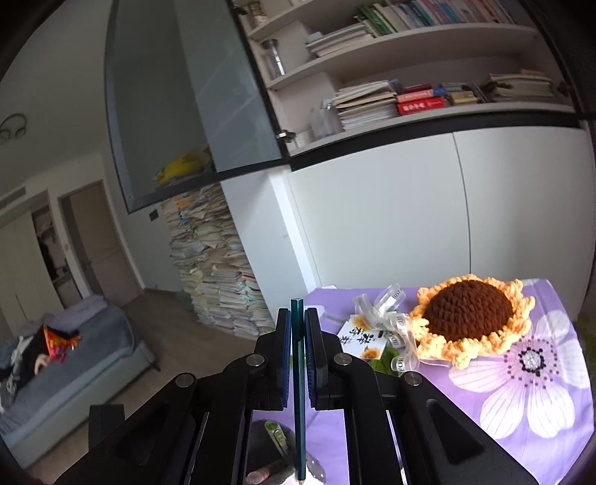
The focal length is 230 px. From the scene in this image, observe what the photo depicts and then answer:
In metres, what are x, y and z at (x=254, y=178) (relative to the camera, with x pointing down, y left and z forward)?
(-0.246, 0.133, 0.702)

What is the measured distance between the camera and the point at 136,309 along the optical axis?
2.465 metres

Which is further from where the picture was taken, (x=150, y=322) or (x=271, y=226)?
(x=150, y=322)

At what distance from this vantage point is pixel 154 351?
1429 millimetres

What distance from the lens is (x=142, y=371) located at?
3.516 feet

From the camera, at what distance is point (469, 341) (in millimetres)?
200

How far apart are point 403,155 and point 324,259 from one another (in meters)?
0.423

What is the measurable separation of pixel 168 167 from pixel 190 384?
47.7cm

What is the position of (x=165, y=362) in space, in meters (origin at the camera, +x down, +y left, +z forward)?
(0.737, 0.897, 1.266)

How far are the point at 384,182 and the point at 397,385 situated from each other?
0.590 m

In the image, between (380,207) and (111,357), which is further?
(111,357)

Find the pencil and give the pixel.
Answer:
[298,373]

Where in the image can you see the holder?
[260, 437]

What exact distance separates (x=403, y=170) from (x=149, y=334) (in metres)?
2.235

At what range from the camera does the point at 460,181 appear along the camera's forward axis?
0.453 meters

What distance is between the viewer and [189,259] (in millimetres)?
1341

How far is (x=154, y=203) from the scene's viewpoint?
0.392 metres

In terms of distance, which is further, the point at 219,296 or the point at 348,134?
the point at 219,296

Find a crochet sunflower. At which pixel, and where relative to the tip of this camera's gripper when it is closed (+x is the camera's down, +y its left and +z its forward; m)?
(469,317), offset (0.040, -0.212, 0.087)

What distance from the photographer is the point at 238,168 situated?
54.4 cm
